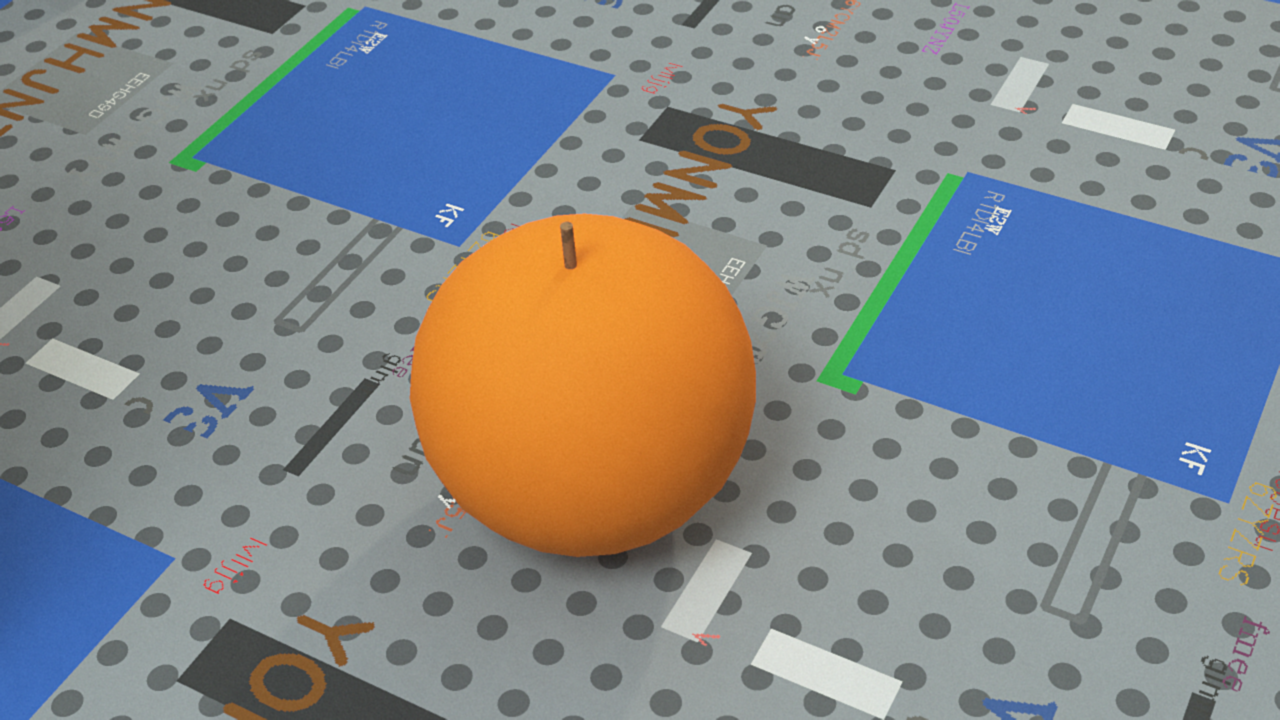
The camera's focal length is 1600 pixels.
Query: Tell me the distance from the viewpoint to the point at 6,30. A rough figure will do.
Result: 507mm
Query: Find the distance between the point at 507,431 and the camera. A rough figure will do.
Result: 305mm
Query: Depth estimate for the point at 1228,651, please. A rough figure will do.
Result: 321mm
